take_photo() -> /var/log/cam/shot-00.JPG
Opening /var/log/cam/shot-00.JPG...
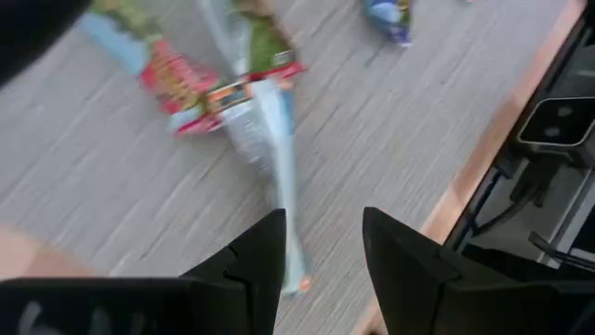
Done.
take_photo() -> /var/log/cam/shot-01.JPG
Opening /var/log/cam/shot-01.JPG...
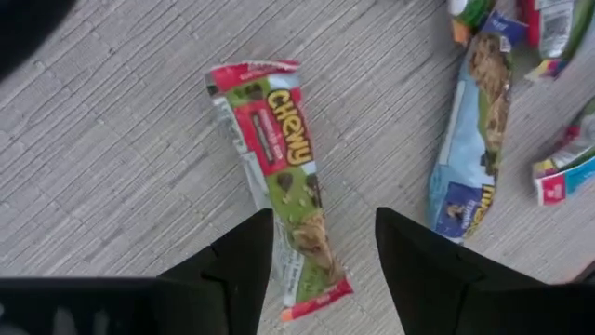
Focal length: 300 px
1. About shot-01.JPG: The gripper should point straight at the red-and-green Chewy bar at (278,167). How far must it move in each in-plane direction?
2.0cm left; 0.9cm up
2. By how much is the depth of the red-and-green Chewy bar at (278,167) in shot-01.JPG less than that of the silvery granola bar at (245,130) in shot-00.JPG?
3.7cm
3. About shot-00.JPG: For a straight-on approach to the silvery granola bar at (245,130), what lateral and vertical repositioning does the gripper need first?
4.2cm left; 1.7cm up
